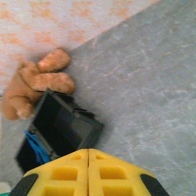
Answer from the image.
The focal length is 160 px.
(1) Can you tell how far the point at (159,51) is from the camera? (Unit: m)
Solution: 0.352
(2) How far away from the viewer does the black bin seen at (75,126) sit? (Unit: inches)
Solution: 17.5
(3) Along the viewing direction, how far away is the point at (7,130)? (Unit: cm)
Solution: 65.9
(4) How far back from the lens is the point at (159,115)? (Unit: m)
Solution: 0.329
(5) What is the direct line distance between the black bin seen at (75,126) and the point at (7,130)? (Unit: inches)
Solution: 15.4
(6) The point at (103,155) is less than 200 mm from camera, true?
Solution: Yep
